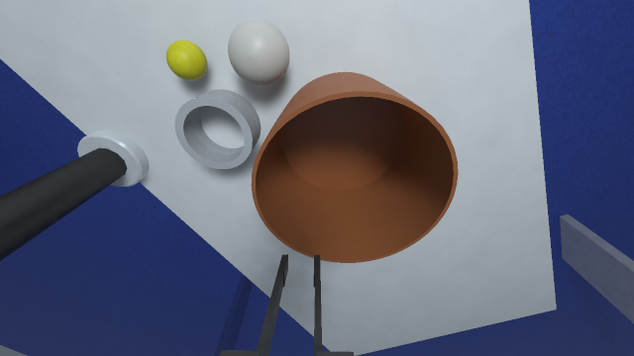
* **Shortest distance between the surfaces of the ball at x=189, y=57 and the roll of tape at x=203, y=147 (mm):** 17
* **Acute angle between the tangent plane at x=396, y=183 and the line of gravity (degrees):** 2
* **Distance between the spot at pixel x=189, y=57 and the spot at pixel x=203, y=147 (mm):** 115
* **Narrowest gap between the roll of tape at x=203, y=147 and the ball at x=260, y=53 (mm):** 31
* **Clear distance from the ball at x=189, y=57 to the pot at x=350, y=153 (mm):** 102
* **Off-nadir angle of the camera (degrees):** 31
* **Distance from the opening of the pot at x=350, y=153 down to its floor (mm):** 140
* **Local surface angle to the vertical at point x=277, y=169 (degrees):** 2
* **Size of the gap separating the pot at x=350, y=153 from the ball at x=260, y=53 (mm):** 24
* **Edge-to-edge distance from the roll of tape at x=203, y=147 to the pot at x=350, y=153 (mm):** 26
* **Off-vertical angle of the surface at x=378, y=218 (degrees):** 1
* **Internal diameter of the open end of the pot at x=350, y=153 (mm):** 183
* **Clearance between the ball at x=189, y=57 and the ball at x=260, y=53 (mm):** 36
